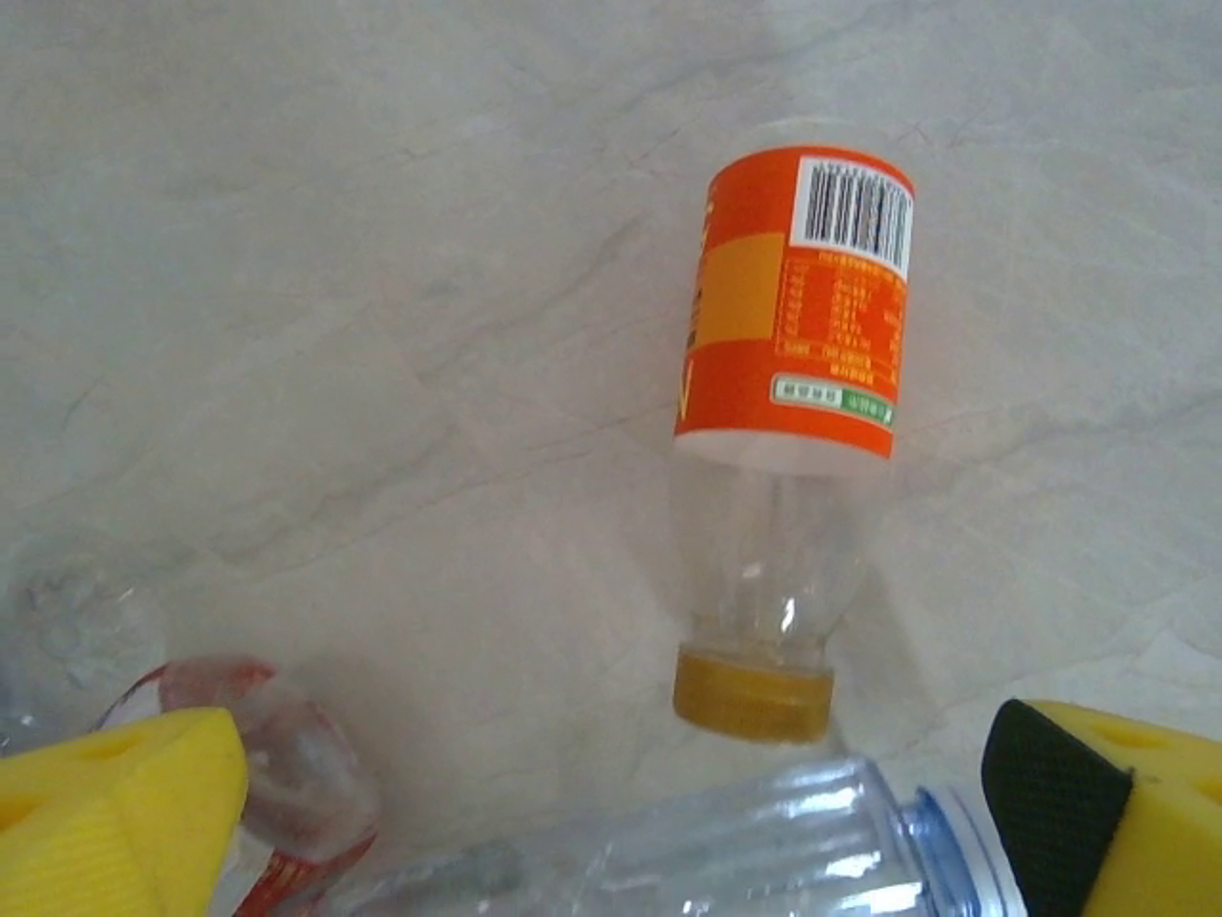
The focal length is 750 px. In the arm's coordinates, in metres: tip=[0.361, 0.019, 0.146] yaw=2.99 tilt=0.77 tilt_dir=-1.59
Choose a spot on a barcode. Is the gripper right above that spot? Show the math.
Barcode: at (850, 209)
Where the gripper would land: (672, 713)
Gap right in the image ≈ 0.052 m
Gap up in the image ≈ 0.120 m
Image right, in the arm's axes = (cos(yaw), sin(yaw)) = (cos(2.99), sin(2.99)) = (-0.989, 0.151)
Image up, in the arm's axes = (-sin(yaw), cos(yaw)) = (-0.151, -0.989)
Move = gap right * image right + gap up * image up = 0.052 * (-0.989, 0.151) + 0.120 * (-0.151, -0.989) = (-0.070, -0.111) m
New position = tip + move = (0.361, 0.019) + (-0.070, -0.111) = (0.291, -0.092) m
Distance to move = sqrt((-0.070)^2 + (-0.111)^2) = 0.131 m
Lined up (within 0.02 m)? 0.131 >= 0.02, so no
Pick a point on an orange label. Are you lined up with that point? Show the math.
Orange label: at (795, 342)
Where the gripper would land: (672, 713)
Gap right in the image ≈ 0.035 m
Gap up in the image ≈ 0.086 m
Image right, in the arm's axes = (cos(yaw), sin(yaw)) = (cos(2.99), sin(2.99)) = (-0.989, 0.151)
Image up, in the arm's axes = (-sin(yaw), cos(yaw)) = (-0.151, -0.989)
Move = gap right * image right + gap up * image up = 0.035 * (-0.989, 0.151) + 0.086 * (-0.151, -0.989) = (-0.048, -0.080) m
New position = tip + move = (0.361, 0.019) + (-0.048, -0.080) = (0.313, -0.061) m
Distance to move = sqrt((-0.048)^2 + (-0.080)^2) = 0.093 m
Lined up (within 0.02 m)? 0.093 >= 0.02, so no
